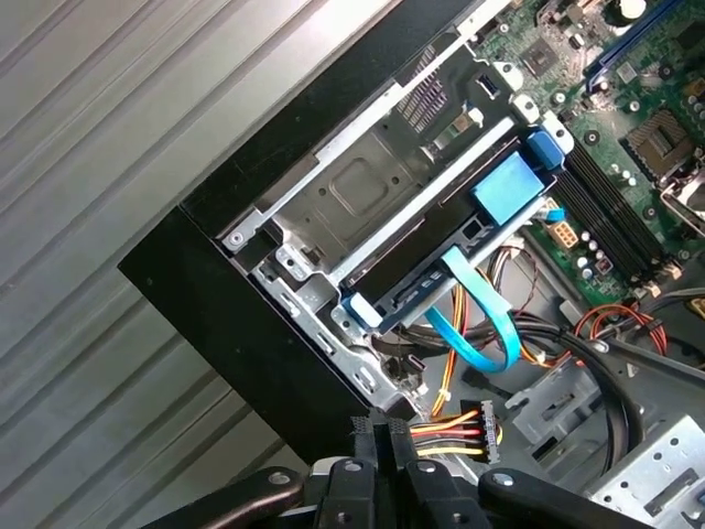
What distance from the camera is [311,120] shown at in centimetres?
16.7

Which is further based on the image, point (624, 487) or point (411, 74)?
point (624, 487)

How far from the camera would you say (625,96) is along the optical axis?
12.84 inches

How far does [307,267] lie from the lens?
18.9 cm

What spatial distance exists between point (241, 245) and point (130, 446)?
0.273 m

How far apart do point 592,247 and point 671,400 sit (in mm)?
119

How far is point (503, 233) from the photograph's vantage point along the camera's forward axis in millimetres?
197

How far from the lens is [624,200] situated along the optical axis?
32.6 centimetres

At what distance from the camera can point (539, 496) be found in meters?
0.093

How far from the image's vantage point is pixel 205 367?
13.82 inches

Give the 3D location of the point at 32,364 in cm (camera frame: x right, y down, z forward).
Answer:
(-25.7, 7.5, 34.5)

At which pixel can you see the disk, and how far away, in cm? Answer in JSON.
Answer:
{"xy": [463, 225], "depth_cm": 19.3}

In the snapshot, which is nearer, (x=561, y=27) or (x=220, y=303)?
(x=220, y=303)

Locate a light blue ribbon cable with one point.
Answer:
(503, 326)

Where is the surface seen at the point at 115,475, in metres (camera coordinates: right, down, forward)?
(-0.196, 0.169, 0.355)

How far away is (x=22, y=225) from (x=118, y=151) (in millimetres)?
95

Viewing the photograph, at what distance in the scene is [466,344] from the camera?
23.6 cm

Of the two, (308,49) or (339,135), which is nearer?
(339,135)

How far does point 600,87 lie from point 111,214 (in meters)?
0.382
